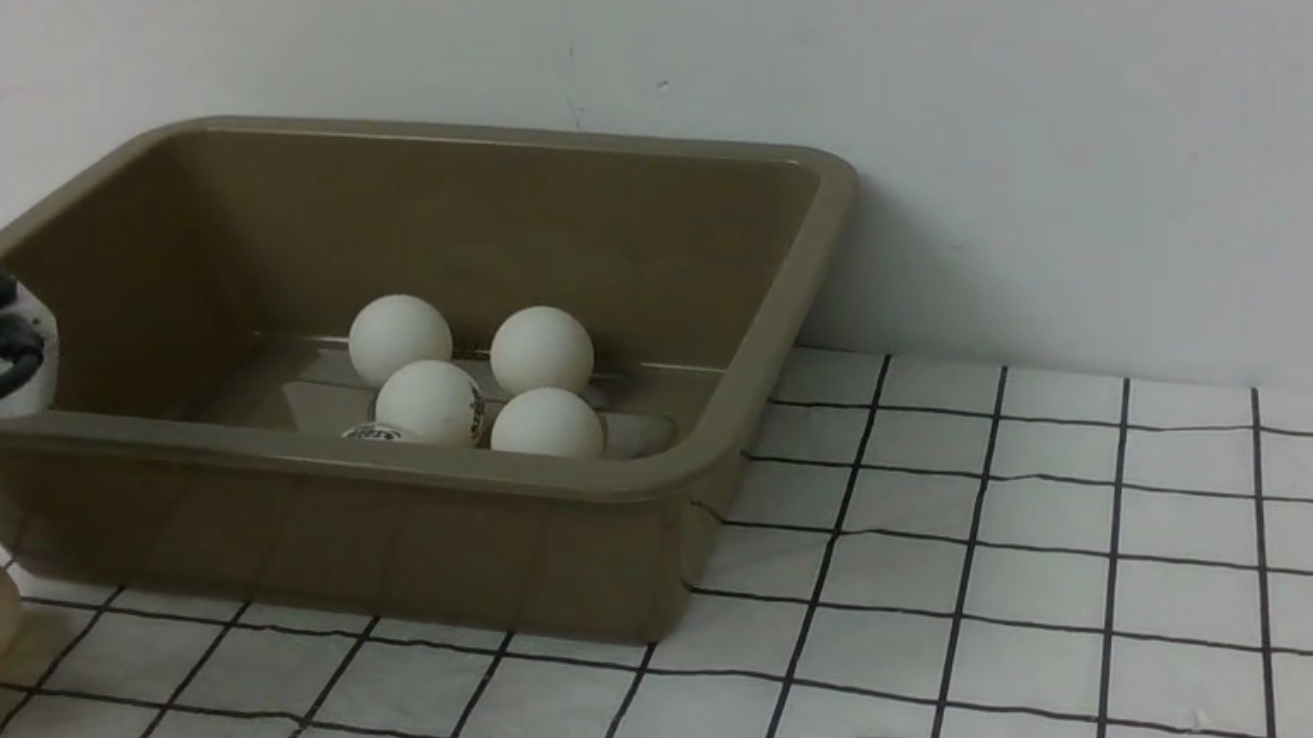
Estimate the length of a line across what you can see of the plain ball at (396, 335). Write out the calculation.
Physical span ≈ 3.9 cm
Edge pixels: (349, 356), (442, 316)
Apparent span = √((442 - 349)² + (356 - 316)²) = 101 px
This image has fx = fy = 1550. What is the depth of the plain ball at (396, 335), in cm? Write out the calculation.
Distance = focal length × physical span / apparent span = 1550 × 3.9 / 101 = 59.9 cm
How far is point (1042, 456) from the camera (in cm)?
58.2
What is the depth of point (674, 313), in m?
0.629
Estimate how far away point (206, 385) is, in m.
0.647
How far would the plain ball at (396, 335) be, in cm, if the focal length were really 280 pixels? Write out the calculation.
Distance = focal length × physical span / apparent span = 280 × 3.9 / 101 = 10.8 cm
